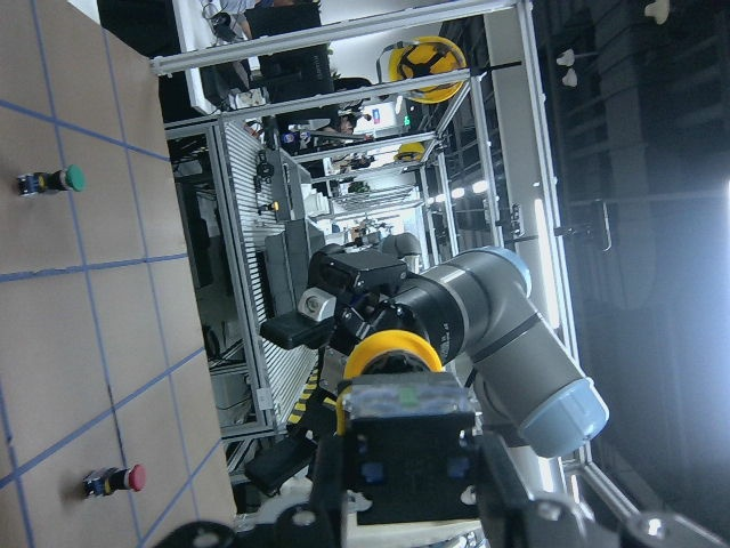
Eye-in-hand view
Query: quick check: the spot at pixel <294, 501> or the spot at pixel <126, 212> closer to cam? Return JSON.
Result: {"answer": "spot at pixel <294, 501>"}
Query: Farther one, the spot at pixel <140, 418> or the spot at pixel <148, 167>? Return JSON.
Result: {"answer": "spot at pixel <148, 167>"}
Query: Guess how far the spot at pixel <496, 250> is from the lens. Report lengths in centimeters. Return JSON.
Result: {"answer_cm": 53.2}
Query: Distance of the spot at pixel <148, 167> relative to the spot at pixel <140, 418>, in centimeters? Return JSON.
Result: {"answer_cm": 56.1}
Query: I'd like the distance from the camera to the spot at pixel <204, 494>. Report lengths in centimeters. Return JSON.
Result: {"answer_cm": 121.0}
Query: For this image, determine the depth of the spot at pixel <201, 427>. Report lengths in centimeters. Return JSON.
Result: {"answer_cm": 126.2}
Query: I want to know how far the spot at pixel <204, 494> is from the spot at pixel <126, 212>. Report lengths in centimeters. Return JSON.
Result: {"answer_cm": 65.5}
